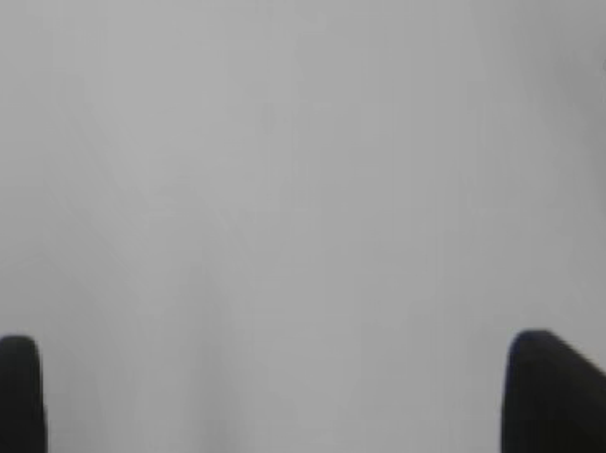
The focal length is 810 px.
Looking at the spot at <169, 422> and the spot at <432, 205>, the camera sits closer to the spot at <169, 422>.
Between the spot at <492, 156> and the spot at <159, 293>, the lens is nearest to the spot at <159, 293>.
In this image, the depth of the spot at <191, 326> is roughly 40 centimeters.
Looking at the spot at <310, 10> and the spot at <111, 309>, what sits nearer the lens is the spot at <111, 309>.
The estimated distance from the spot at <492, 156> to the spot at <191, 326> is 20 centimeters.
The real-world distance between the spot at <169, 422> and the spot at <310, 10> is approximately 29 centimeters.
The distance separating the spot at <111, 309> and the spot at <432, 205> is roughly 18 centimeters.
